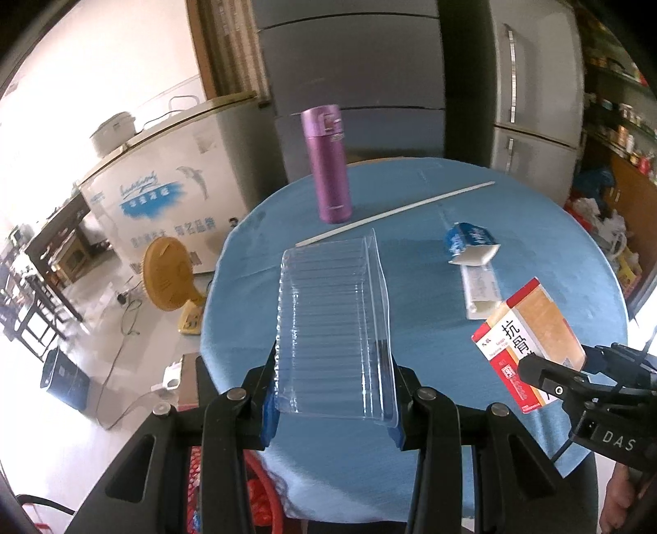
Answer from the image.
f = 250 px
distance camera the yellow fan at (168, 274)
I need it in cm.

92.5 centimeters

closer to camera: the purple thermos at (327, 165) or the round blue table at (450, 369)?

the round blue table

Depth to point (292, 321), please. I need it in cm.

10.3 centimeters

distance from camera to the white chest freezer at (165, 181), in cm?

89.1 centimeters

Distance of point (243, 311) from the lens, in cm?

34.4 centimeters

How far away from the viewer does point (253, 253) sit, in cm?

44.0 centimeters

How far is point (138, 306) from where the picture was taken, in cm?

127.4 centimeters

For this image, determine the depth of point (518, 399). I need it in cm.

12.5 centimeters

